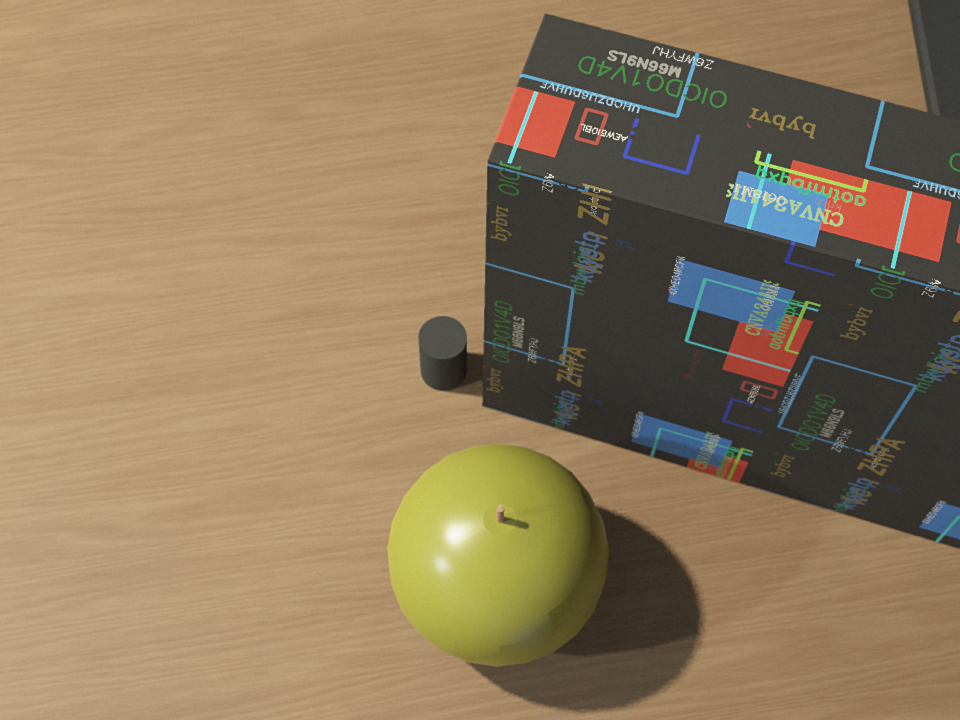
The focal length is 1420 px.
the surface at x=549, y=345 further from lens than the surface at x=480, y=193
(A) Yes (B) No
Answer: (B) No
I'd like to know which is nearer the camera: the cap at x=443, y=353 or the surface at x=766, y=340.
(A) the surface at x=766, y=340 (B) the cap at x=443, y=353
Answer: (A) the surface at x=766, y=340
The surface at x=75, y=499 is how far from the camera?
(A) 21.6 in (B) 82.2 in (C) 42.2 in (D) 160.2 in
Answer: (A) 21.6 in
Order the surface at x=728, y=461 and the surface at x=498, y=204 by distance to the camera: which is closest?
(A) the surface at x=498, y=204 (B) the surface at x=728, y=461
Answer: (A) the surface at x=498, y=204
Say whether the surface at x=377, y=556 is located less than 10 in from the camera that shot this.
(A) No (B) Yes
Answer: (A) No
